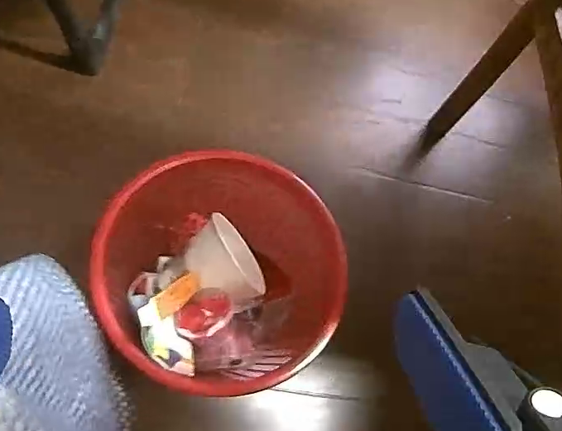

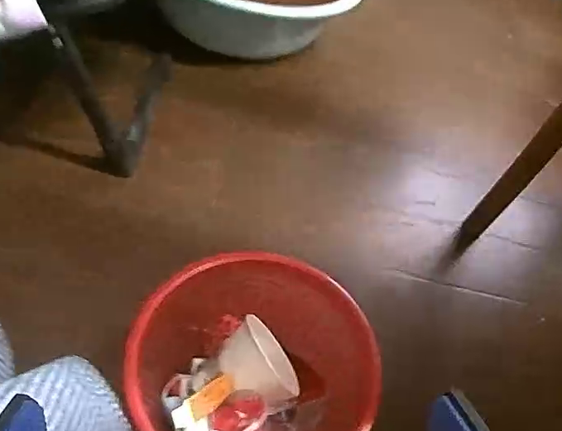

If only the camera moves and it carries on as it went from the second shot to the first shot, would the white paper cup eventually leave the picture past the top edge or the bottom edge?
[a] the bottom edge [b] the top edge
b
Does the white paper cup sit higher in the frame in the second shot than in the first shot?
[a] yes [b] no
b
